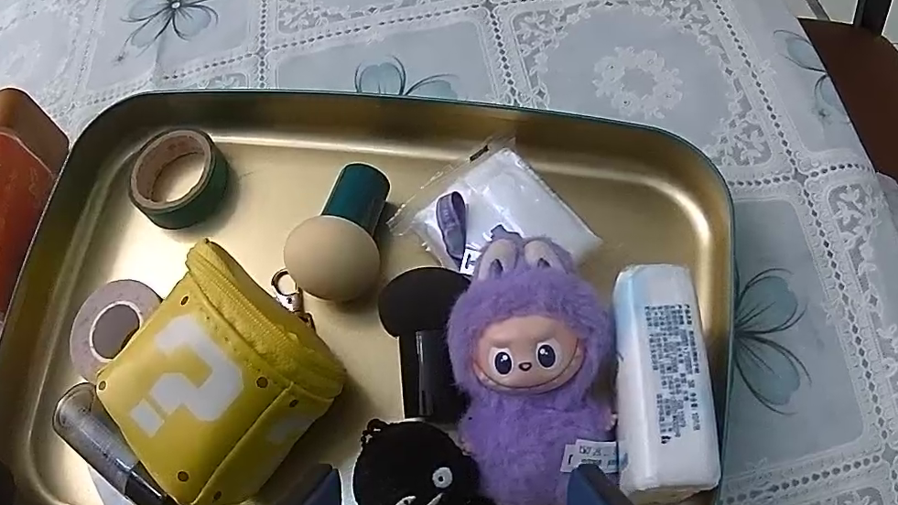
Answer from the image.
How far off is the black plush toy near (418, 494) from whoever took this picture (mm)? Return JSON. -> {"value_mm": 219}
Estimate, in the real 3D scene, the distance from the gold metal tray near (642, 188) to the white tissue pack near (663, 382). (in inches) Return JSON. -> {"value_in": 4.4}
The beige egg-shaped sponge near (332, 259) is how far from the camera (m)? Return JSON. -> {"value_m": 0.258}
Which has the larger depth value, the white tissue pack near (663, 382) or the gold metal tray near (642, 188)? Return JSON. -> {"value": "gold metal tray"}
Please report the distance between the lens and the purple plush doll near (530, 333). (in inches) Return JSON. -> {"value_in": 8.6}
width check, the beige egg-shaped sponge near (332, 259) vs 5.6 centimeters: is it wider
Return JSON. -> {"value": false}
